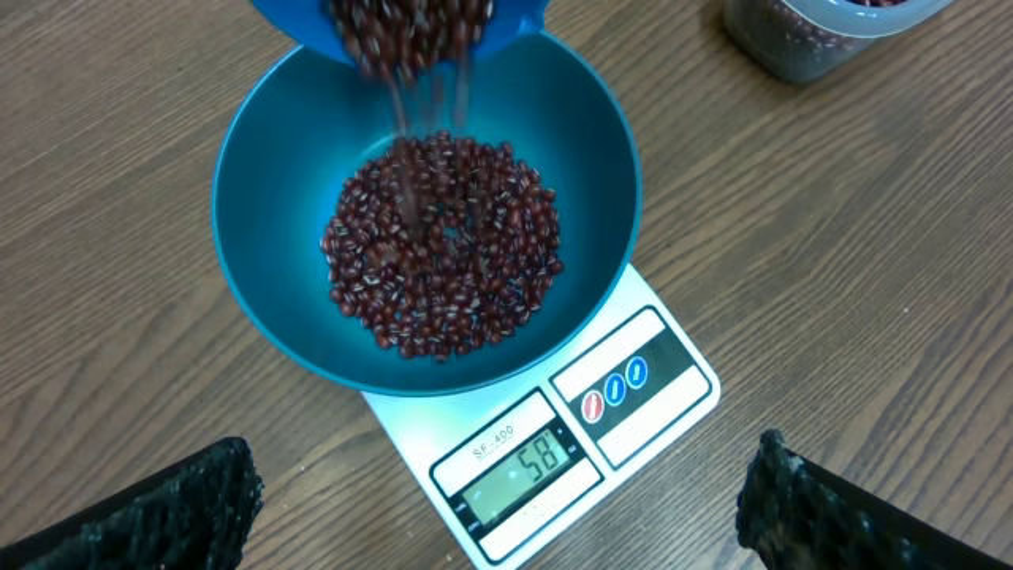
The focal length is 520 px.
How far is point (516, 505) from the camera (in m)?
0.246
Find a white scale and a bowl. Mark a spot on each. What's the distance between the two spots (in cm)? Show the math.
White scale: pixel (518, 448), depth ~ 25.1 cm
Bowl: pixel (311, 127), depth ~ 23.8 cm
Offset in the image plane ~ 18.1 cm
Depth offset = 25.1 - 23.8 = 1.3 cm
Total distance = sqrt(offset in the image plane**2 + depth offset**2) = sqrt(18.1**2 + 1.3**2) = 18.1 cm
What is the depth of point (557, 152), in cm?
25.5
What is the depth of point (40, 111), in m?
0.328
